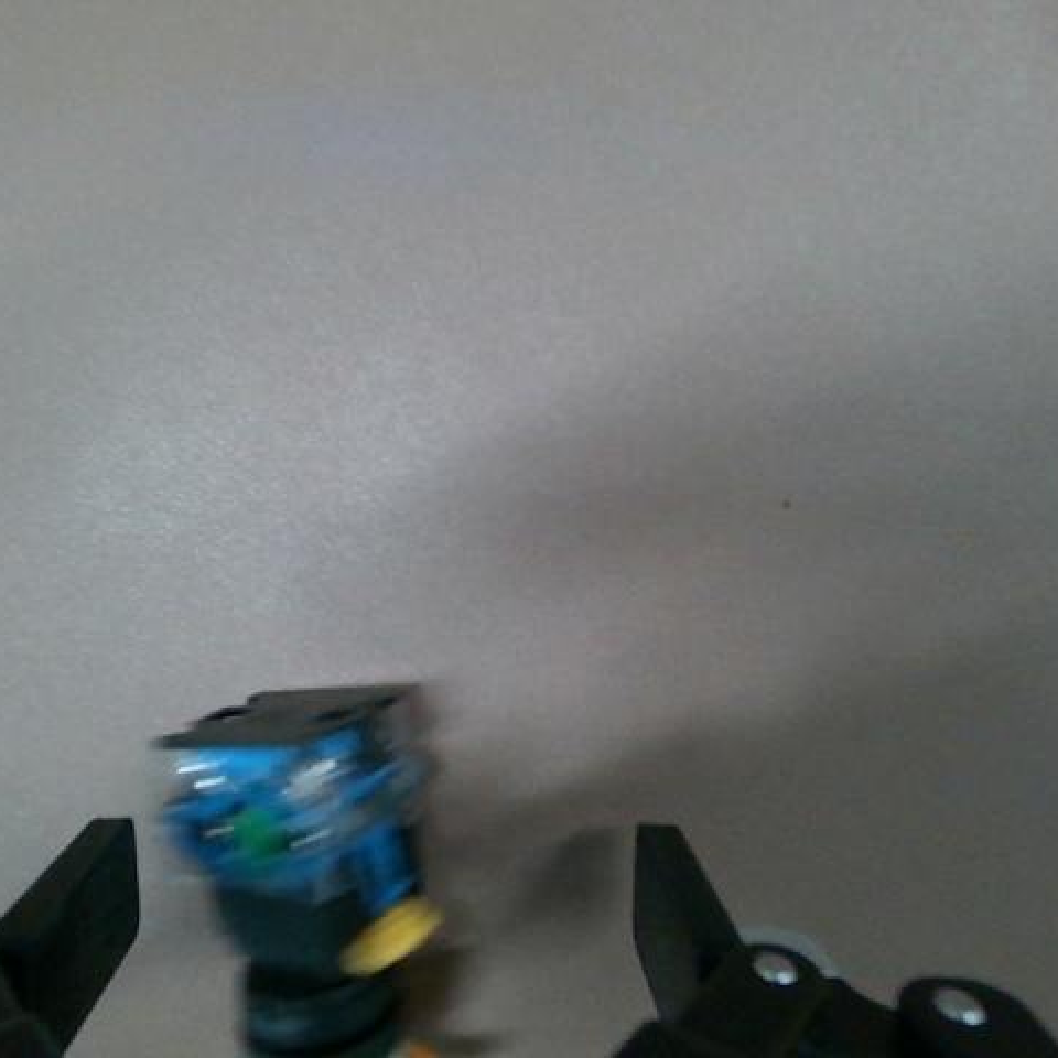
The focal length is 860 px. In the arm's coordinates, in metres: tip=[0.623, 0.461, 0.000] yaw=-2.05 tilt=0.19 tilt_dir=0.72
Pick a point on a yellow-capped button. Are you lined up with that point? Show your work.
Yellow-capped button: pixel (391, 937)
Spot straight below the gripper: (394, 842)
Error right in the picture ≈ 0.004 m
Error up in the picture ≈ -0.007 m
Picture right, in the arm's axes = (cos(yaw), sin(yaw)) = (cos(-2.05), sin(-2.05)) = (-0.461, -0.887)
Picture up, in the arm's axes = (-sin(yaw), cos(yaw)) = (0.887, -0.461)
Move = error right × picture right + error up × picture up = 0.004 × (-0.461, -0.887) + (-0.007) × (0.887, -0.461) = (-0.008, 0.000) m
Goal = tip + move = (0.623, 0.461) + (-0.008, 0.000) = (0.615, 0.461) m
Length of the move = √((-0.008)² + 0.000²) = 0.008 m
Lined up (within 0.02 m)? 0.008 < 0.02, so yes
